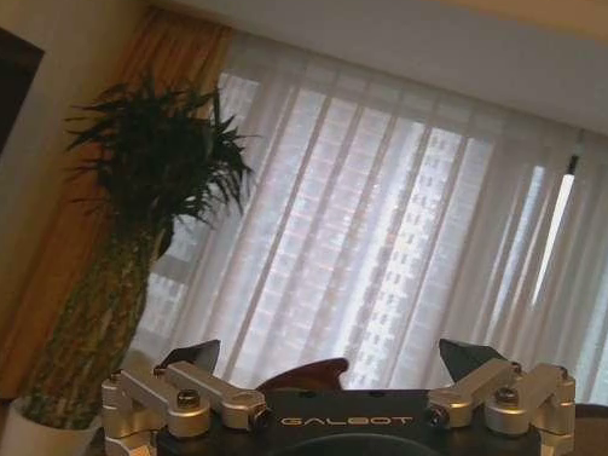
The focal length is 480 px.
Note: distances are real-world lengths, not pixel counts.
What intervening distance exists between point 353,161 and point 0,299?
1.962 m

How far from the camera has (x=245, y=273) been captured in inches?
100.70

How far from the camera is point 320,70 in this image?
2.701 m

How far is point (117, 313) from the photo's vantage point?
70.97 inches

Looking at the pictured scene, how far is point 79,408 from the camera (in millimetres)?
1753

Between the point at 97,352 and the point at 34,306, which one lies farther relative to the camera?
the point at 34,306

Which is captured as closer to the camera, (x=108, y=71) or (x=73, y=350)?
(x=73, y=350)

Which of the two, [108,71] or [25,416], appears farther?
[108,71]

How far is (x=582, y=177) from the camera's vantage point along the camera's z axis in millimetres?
2482

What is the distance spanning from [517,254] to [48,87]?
2.439 metres

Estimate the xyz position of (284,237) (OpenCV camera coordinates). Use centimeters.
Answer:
(-10.4, 5.3, 256.6)

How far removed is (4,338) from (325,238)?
5.894ft

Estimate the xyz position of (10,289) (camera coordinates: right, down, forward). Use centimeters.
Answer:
(-152.0, 32.0, 244.9)

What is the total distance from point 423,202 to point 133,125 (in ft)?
4.860

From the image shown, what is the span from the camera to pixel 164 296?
8.518 feet

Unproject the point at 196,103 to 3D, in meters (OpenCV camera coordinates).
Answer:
(-0.408, -0.472, 1.819)

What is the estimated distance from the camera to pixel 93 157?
249.5cm

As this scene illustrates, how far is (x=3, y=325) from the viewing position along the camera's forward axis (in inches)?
97.99

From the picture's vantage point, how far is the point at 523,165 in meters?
2.505

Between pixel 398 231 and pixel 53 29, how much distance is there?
6.221 ft

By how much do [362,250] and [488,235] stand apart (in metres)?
0.661
